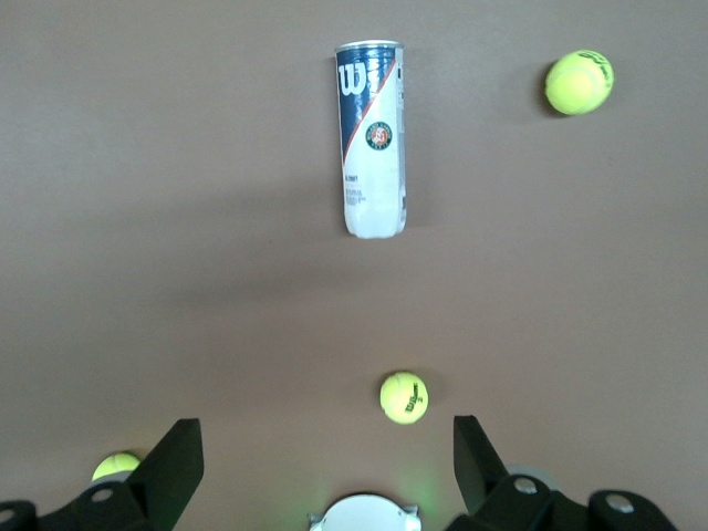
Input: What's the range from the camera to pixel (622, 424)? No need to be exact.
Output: 67 cm
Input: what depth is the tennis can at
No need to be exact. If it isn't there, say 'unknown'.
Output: 47 cm
